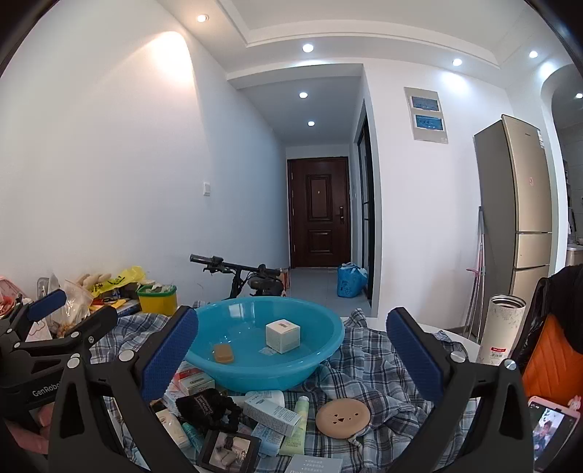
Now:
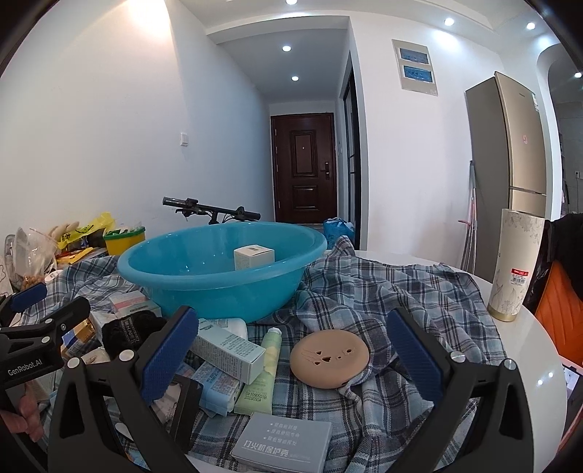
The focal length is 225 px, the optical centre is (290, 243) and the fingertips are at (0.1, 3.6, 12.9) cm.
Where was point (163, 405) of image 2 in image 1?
[232, 452]
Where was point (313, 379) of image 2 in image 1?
[331, 432]
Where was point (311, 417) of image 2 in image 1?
[330, 456]
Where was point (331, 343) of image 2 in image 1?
[344, 408]
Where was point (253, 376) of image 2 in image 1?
[293, 432]
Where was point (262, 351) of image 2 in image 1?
[300, 417]
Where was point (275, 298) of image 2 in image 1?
[304, 375]
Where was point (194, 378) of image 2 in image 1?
[254, 435]
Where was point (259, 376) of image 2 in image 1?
[296, 431]
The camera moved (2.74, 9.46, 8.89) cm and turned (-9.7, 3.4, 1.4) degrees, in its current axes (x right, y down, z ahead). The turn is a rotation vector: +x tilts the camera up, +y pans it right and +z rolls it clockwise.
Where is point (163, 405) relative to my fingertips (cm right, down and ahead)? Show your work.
Same point in image 1: (232, 452)
Lens distortion: too large to triangulate
Estimated depth ≈ 11.8 cm
Right of the camera ≈ -9.9 cm
Down from the camera ≈ 12.6 cm
From the fingertips = (right, down, depth) − fingertips = (-9.9, 12.6, 11.8) − (0.1, 3.6, 12.9) = (-10.0, 9.0, -1.1) cm
Would the fingertips close on that exact spot? no
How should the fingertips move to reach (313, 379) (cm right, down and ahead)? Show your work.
Same point in image 1: (331, 432)
Lens distortion: too large to triangulate
Estimated depth ≈ 17.8 cm
Right of the camera ≈ 2.1 cm
Down from the camera ≈ 12.5 cm
From the fingertips = (right, down, depth) − fingertips = (2.1, 12.5, 17.8) − (0.1, 3.6, 12.9) = (2.0, 8.9, 4.9) cm
Would the fingertips close on that exact spot? no
